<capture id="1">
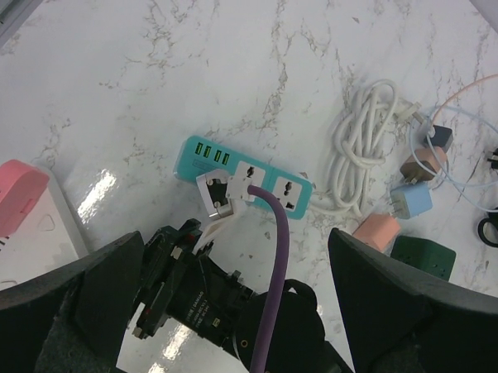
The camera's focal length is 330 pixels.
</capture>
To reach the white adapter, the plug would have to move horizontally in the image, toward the right.
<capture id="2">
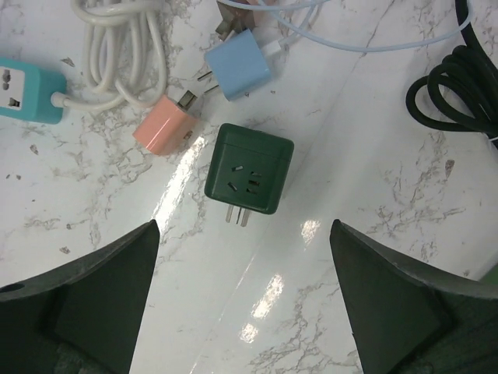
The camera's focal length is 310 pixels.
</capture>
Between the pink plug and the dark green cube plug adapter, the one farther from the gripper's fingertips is the pink plug.
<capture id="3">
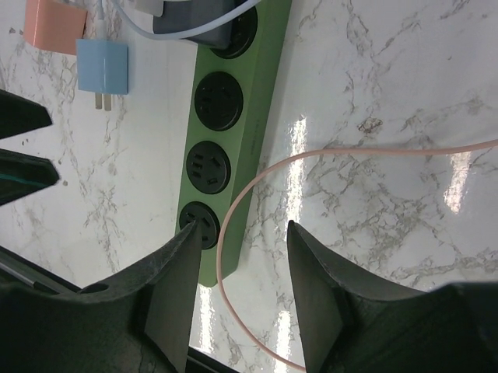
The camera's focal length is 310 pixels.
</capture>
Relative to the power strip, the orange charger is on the left in the image.
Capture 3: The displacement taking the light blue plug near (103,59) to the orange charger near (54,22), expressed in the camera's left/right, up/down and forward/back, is 0.048 meters to the left, 0.037 meters up and 0.013 meters forward.
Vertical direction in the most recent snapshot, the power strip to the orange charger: up.
